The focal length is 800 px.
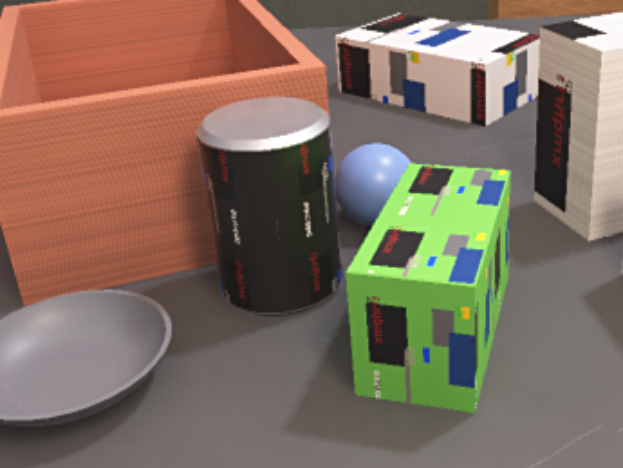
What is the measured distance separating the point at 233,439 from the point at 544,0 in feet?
5.58

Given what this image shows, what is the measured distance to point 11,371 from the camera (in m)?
0.44

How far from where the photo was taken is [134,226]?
503mm

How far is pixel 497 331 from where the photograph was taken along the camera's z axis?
43.8cm

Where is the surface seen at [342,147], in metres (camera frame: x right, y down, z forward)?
(0.026, -0.074, 0.680)

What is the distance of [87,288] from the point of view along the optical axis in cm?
51.4

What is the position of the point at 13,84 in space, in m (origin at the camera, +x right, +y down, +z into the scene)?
(-0.200, -0.102, 0.557)

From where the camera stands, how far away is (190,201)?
0.51m

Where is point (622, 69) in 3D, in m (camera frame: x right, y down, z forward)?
(0.184, -0.097, 0.458)

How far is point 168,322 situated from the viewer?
17.22 inches

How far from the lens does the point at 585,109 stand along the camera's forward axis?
47.7cm

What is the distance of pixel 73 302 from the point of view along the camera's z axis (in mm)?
470

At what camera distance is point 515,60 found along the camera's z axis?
0.70 metres
